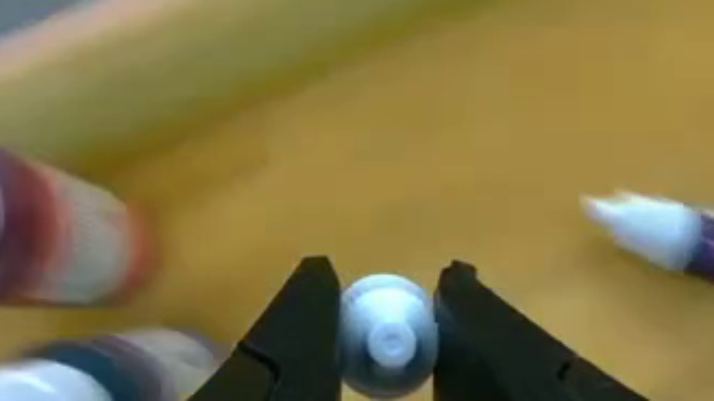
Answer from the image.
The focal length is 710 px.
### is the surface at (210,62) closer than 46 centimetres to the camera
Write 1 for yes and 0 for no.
1

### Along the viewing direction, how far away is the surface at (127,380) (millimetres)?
About 143 millimetres

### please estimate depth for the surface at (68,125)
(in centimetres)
About 20.5 centimetres

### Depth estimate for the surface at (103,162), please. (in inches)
About 8.6 inches

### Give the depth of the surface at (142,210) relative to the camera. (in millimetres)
About 214 millimetres

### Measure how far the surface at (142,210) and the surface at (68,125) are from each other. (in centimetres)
About 3.3 centimetres

